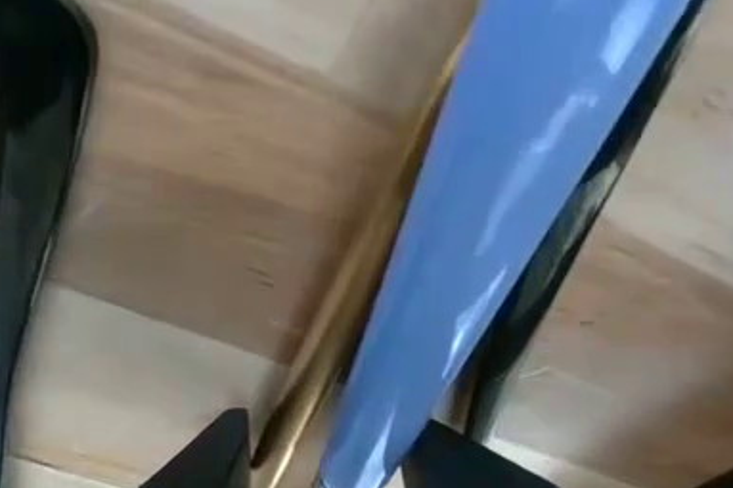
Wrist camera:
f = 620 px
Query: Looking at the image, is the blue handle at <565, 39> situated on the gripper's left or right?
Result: right
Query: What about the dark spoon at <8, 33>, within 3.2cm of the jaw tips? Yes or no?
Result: No
